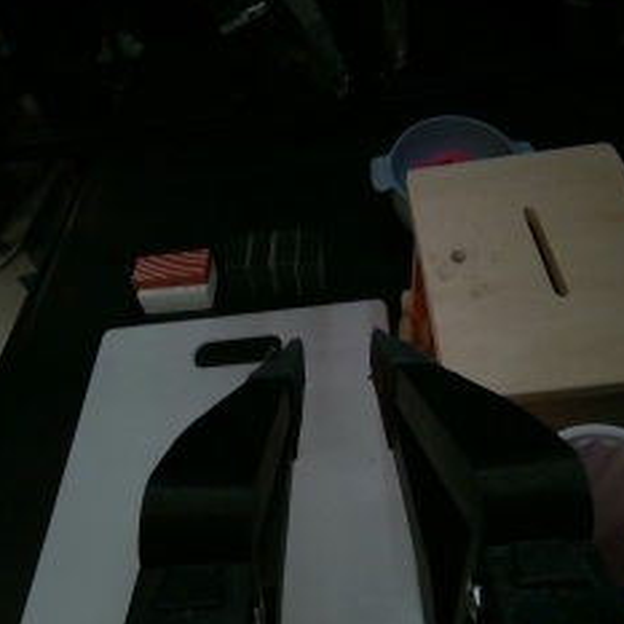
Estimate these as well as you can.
Input: Q: distance between the surface at (162, 298) and the surface at (105, 461)? Use centimetres.
Output: 11.4
Input: Depth-wise, which is further back, the surface at (162, 298) or the surface at (577, 204)?
Output: surface at (162, 298)
Input: For this image, determine the depth of the surface at (111, 346). Use centimetres.
Output: 37.6
